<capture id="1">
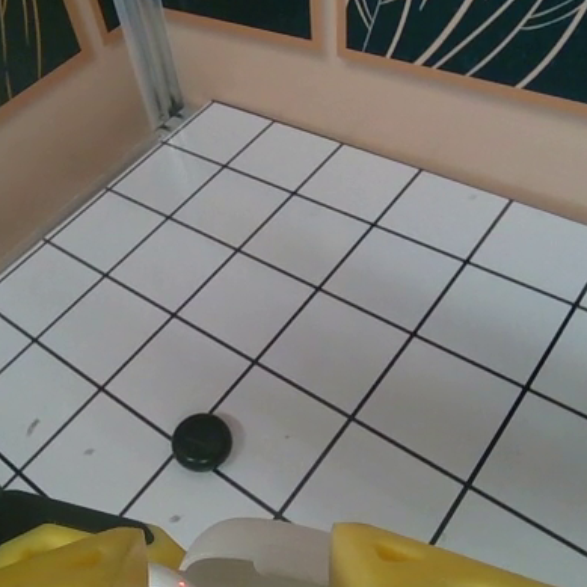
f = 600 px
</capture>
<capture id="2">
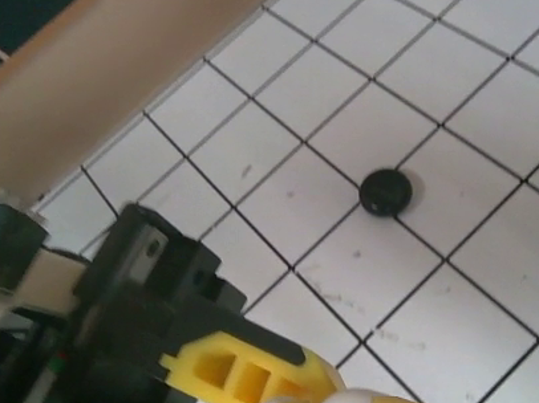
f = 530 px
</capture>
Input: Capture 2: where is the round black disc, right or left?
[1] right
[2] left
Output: 1
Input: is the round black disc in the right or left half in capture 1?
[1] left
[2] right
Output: 1
